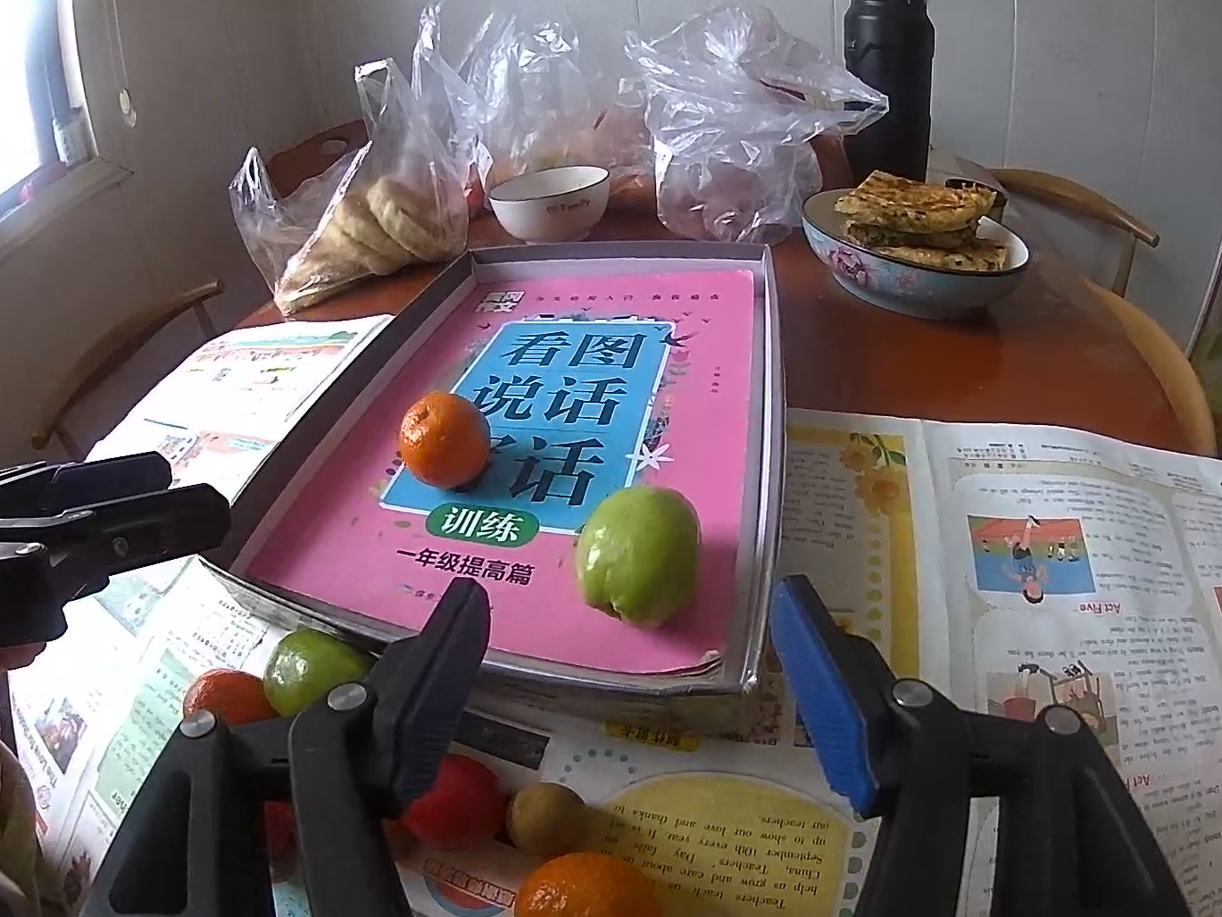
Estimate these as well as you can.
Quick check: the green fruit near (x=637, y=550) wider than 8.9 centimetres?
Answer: No
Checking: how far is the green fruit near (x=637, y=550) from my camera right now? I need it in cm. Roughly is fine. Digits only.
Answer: 16
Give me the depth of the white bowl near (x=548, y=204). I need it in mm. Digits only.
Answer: 430
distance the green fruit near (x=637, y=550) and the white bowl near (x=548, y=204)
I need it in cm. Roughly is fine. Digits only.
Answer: 37
